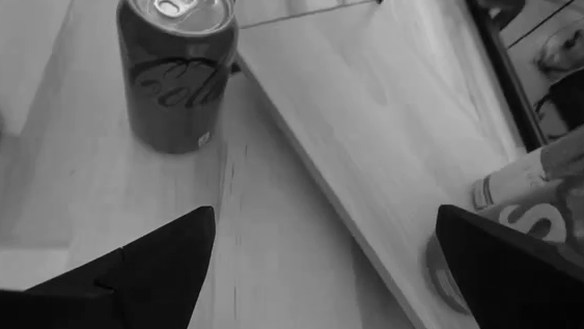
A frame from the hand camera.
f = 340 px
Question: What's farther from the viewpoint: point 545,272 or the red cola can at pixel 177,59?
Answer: the red cola can at pixel 177,59

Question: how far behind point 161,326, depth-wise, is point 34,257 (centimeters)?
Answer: 13.2 cm

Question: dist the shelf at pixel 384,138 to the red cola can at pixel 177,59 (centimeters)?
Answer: 18.2 cm

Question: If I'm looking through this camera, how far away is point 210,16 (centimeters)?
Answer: 17.7 cm

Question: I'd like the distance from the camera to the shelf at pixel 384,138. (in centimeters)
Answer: 28.8 cm

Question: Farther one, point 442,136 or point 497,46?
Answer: point 497,46

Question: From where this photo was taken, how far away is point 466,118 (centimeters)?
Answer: 33.9 cm

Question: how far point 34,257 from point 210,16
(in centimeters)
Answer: 17.9 cm

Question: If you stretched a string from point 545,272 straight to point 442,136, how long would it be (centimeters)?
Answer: 27.2 cm

